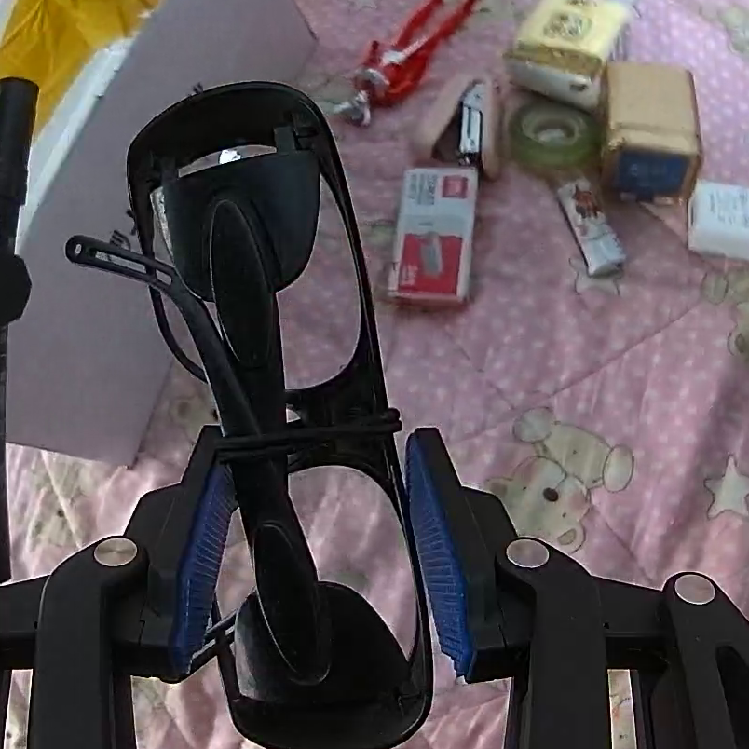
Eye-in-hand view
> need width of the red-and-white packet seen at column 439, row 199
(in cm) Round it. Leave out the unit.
4
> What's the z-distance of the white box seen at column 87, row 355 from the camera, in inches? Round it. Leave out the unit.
10
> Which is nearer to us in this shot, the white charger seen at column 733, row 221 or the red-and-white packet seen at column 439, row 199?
white charger
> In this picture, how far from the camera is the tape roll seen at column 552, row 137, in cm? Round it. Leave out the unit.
27
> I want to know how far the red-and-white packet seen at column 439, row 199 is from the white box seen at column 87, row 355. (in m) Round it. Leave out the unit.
0.19
